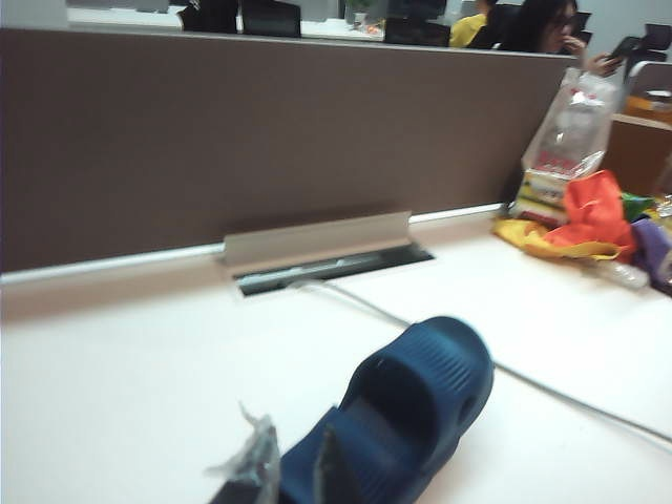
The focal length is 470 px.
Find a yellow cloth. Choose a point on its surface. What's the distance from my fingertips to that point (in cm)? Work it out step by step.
Where the fingertips would meet: pixel (298, 444), depth ≈ 9.5 cm
Yellow cloth: pixel (521, 233), depth ≈ 96.3 cm
Ahead = object depth - fingertip depth = 96.3 - 9.5 = 86.8 cm
Right of the fingertips ≈ 36.5 cm
Down from the fingertips ≈ -7.8 cm
Total distance = √(ahead² + right² + down²) = √(86.8² + 36.5² + (-7.8)²) = 94.5 cm
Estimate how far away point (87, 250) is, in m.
0.69
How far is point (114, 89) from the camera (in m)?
0.59
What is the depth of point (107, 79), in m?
0.58
